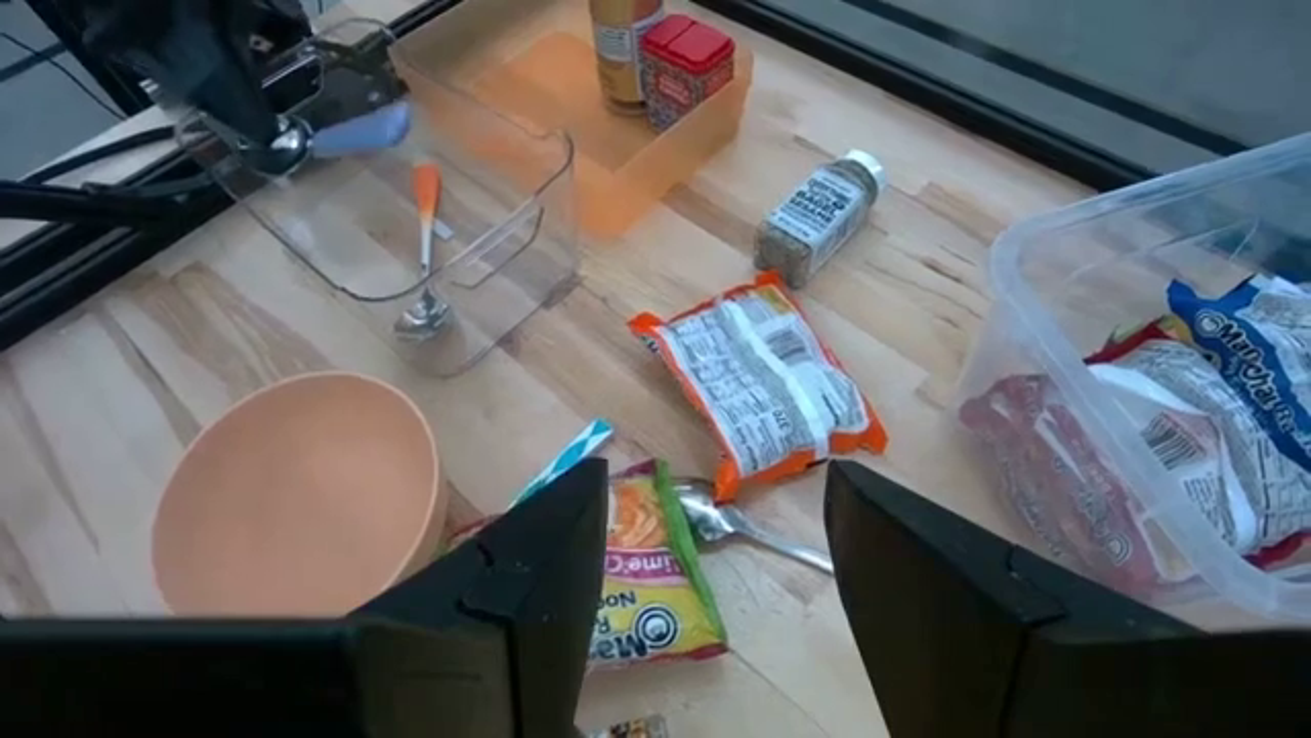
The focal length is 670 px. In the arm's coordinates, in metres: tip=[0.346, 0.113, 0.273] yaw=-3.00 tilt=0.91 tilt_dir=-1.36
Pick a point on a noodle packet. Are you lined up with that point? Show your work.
Noodle packet: at (654, 585)
Going straight down, the gripper lands at: (725, 689)
Offset right in the image: about -0.033 m
Offset up in the image: about 0.043 m
Image right, in the arm's axes = (cos(yaw), sin(yaw)) = (cos(-3.00), sin(-3.00)) = (-0.990, -0.141)
Image up, in the arm's axes = (-sin(yaw), cos(yaw)) = (0.141, -0.990)
Move = offset right * image right + offset up * image up = -0.033 * (-0.990, -0.141) + 0.043 * (0.141, -0.990) = (0.039, -0.038) m
Goal = tip + move = (0.346, 0.113) + (0.039, -0.038) = (0.385, 0.075) m
Distance to move = sqrt(0.039^2 + (-0.038)^2) = 0.054 m
Lined up (within 0.02 m)? 0.054 >= 0.02, so no
